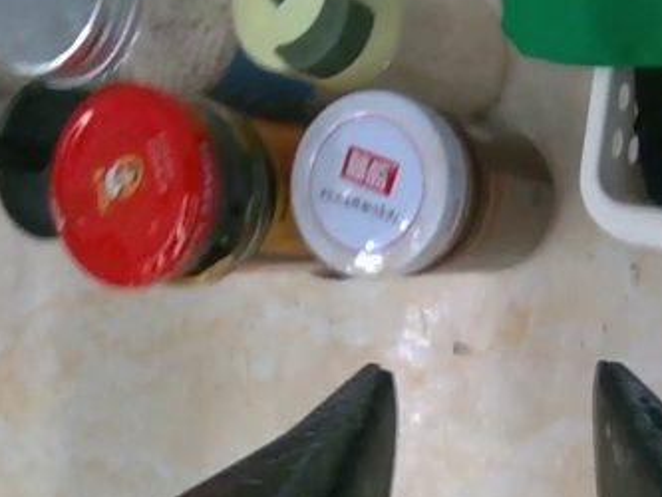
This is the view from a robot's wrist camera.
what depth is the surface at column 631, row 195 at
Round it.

26 centimeters.

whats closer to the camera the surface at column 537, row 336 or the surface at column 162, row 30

The surface at column 162, row 30.

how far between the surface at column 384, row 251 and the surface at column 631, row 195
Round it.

8 centimeters.

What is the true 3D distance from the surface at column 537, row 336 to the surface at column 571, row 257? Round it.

4 centimeters.

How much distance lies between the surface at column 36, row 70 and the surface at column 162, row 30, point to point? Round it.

4 centimeters.

